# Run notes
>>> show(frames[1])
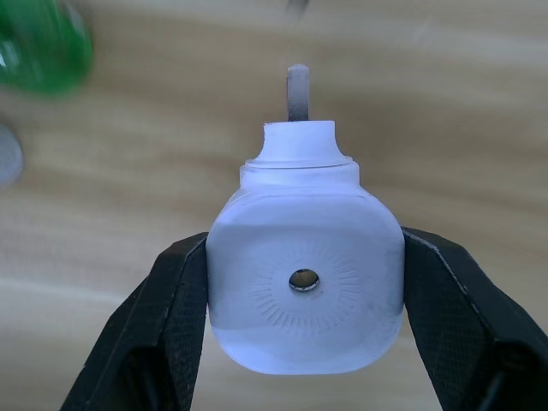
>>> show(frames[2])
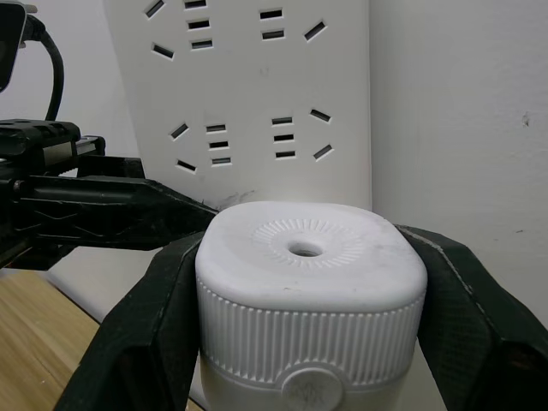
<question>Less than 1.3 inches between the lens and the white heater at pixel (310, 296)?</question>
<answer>No</answer>
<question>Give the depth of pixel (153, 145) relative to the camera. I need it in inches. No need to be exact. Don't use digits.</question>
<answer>Five inches</answer>
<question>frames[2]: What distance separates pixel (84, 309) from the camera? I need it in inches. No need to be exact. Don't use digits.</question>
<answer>Seventeen inches</answer>
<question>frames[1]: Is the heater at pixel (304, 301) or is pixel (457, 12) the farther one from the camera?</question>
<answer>Pixel (457, 12)</answer>
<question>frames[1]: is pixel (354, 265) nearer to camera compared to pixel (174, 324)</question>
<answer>No</answer>
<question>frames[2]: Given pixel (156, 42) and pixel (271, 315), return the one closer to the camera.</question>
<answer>Pixel (271, 315)</answer>
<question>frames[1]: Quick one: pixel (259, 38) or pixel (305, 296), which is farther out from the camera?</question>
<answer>Pixel (259, 38)</answer>
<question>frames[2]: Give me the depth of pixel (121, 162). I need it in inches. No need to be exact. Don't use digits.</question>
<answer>Six inches</answer>
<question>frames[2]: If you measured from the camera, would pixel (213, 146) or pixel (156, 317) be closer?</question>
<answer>Pixel (156, 317)</answer>
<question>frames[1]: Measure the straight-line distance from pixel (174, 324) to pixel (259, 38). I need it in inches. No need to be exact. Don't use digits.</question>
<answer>Four inches</answer>
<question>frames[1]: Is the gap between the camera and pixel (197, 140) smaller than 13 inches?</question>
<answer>Yes</answer>
